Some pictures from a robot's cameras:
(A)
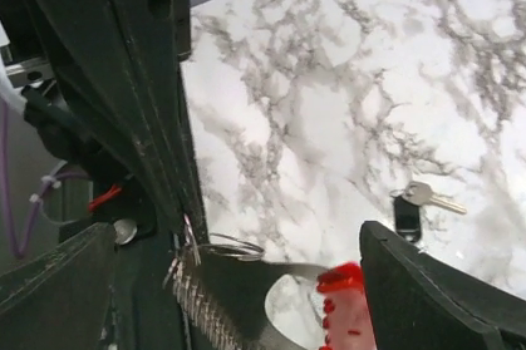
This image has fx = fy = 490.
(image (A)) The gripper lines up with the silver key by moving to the right.
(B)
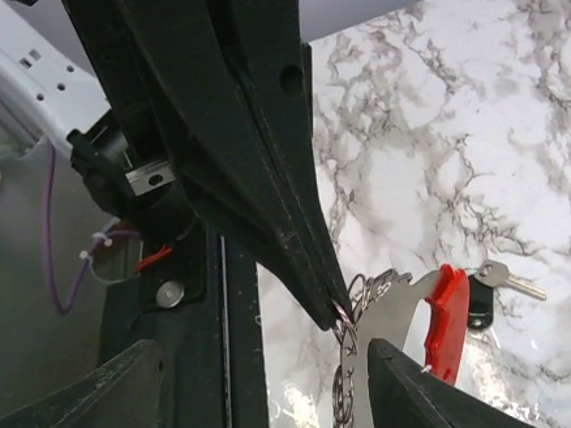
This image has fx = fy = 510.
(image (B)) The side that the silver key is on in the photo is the right.
